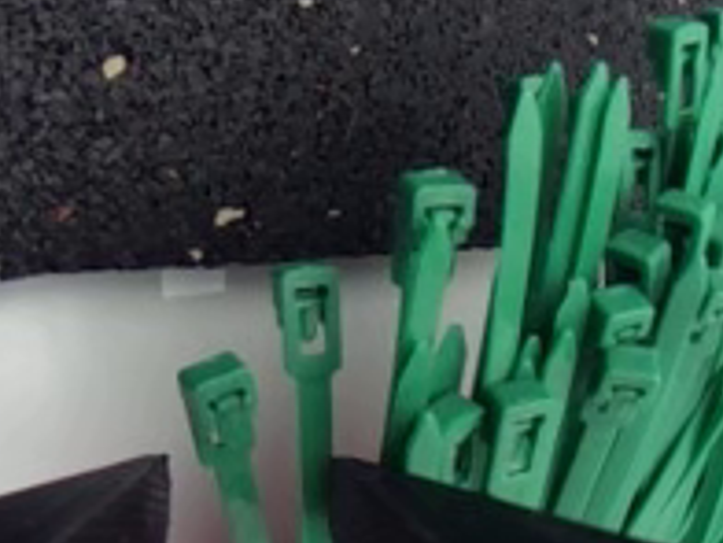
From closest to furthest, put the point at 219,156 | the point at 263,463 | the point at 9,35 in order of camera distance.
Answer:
the point at 9,35, the point at 219,156, the point at 263,463

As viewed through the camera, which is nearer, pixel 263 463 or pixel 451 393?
pixel 451 393

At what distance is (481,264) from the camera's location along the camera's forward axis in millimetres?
210

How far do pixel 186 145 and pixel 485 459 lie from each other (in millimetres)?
88

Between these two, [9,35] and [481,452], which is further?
[9,35]

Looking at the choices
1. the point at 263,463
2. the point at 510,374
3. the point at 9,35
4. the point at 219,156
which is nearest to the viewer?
the point at 510,374

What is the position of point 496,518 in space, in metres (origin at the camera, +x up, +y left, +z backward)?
(-0.022, -0.012, -0.073)

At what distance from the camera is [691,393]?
118 mm

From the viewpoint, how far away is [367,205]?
0.18m

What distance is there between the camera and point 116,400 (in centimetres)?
17.4

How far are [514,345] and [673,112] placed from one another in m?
0.04

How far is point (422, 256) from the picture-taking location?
9.4 centimetres

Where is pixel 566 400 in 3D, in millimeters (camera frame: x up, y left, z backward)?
(-17, -28, -109)

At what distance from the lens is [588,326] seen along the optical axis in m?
0.10

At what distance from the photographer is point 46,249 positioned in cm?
14.9

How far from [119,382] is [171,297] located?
2.2 centimetres

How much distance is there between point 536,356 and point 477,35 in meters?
0.11

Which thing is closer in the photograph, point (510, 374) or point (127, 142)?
point (510, 374)

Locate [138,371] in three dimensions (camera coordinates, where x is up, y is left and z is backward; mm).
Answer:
(-22, 48, -175)

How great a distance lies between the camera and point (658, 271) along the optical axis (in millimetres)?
104

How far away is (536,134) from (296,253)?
9.2 cm

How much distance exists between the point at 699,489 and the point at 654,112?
12.3 cm

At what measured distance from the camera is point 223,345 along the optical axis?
18.5 centimetres
